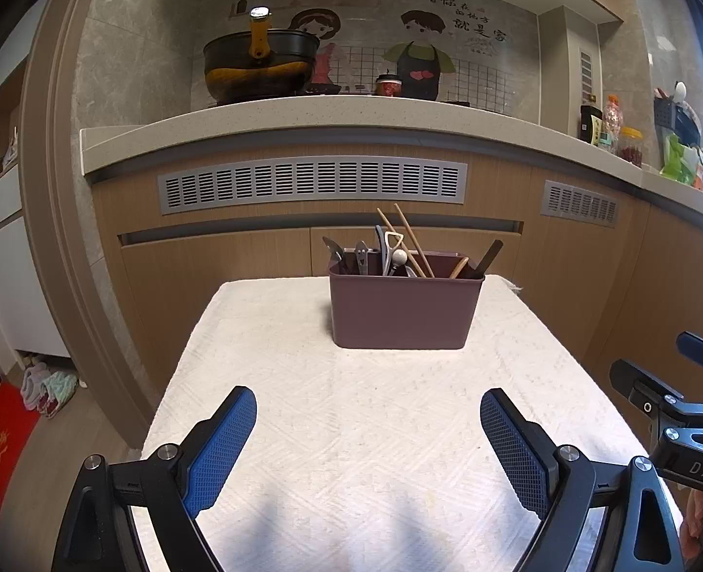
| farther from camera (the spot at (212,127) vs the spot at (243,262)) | spot at (243,262) |
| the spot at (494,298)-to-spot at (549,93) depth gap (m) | 0.32 |
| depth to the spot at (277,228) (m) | 0.54 |
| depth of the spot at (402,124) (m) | 0.44 |
